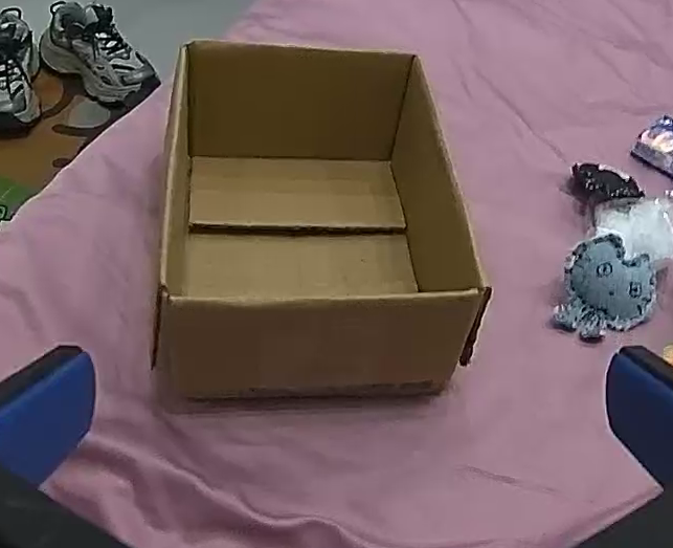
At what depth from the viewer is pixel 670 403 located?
0.109 meters

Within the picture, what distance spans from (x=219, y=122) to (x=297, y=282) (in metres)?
0.125

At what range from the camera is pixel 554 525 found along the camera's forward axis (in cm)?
38.8

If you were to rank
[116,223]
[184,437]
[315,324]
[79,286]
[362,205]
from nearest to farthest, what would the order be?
[315,324] → [184,437] → [79,286] → [116,223] → [362,205]

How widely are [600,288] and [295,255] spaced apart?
19.3 cm

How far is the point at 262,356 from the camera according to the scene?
0.384m

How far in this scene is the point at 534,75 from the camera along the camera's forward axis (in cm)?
64.8

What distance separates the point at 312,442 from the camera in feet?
1.367

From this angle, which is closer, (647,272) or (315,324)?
(315,324)

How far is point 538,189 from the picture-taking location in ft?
1.824

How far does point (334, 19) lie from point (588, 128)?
0.805 ft

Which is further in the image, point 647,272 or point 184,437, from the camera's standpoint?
point 647,272

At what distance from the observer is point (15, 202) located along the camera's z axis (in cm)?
110.3

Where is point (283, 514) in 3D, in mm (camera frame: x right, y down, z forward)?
(-27, 124, 387)

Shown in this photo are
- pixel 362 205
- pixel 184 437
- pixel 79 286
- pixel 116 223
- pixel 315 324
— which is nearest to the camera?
pixel 315 324

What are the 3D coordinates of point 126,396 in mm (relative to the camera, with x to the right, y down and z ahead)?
(-115, 69, 415)

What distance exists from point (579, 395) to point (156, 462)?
241mm

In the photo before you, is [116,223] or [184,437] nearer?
[184,437]

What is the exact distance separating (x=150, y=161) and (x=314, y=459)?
0.791ft

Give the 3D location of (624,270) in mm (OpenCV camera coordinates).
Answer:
(181, 1, 470)

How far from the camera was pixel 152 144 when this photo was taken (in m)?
0.539

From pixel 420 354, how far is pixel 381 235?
0.134 m

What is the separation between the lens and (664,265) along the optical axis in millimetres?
485
